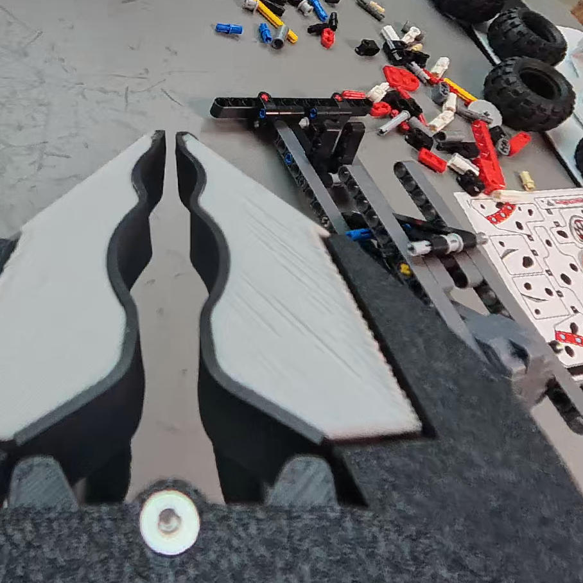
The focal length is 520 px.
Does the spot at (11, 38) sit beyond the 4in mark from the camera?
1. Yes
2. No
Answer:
1.
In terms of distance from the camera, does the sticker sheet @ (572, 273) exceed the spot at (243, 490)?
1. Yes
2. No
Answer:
1.
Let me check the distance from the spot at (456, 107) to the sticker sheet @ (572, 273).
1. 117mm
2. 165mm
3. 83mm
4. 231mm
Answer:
1.
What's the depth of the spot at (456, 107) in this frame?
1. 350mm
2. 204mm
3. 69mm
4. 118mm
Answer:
1.
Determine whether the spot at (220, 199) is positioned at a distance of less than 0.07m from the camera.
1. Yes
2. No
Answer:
2.
